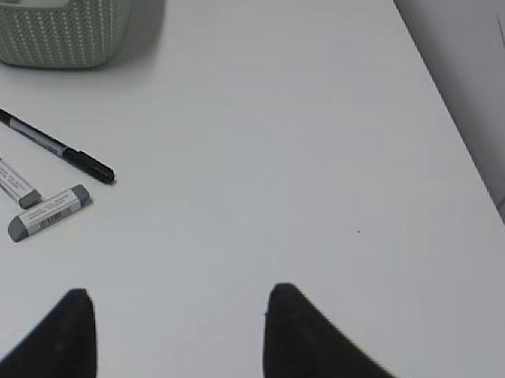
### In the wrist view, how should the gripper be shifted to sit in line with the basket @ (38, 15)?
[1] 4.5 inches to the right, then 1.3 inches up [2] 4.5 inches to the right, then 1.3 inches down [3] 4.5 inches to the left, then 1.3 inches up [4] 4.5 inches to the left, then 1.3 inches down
3

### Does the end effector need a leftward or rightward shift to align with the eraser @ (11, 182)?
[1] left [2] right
1

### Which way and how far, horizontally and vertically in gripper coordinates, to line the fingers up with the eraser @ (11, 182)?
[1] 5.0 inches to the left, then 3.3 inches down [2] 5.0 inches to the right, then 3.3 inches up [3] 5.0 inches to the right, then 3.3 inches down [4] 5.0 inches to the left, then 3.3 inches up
1

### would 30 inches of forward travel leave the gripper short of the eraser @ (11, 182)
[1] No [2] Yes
1

